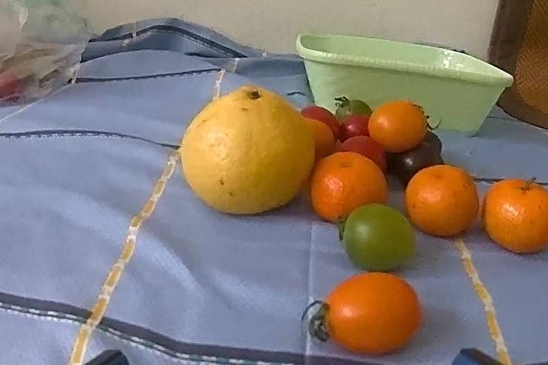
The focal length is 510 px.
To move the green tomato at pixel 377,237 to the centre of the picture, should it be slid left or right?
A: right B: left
B: left
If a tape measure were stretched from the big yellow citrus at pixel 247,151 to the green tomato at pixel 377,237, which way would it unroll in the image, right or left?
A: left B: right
B: right
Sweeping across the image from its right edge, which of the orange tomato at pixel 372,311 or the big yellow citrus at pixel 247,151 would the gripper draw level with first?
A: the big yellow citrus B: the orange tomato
B: the orange tomato
